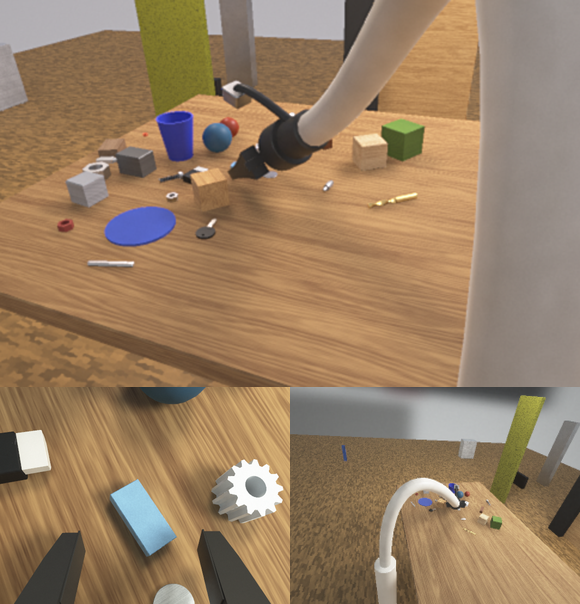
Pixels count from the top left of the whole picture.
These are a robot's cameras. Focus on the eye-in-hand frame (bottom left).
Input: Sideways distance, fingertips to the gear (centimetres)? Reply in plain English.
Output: Maybe 5.8 cm to the right.
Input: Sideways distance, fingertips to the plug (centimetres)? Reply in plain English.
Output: Maybe 7.1 cm to the left.
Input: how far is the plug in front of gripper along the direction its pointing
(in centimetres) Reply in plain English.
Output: Approximately 3.2 cm.
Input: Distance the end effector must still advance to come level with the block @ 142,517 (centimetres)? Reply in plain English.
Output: 1.4 cm from the fingertips.
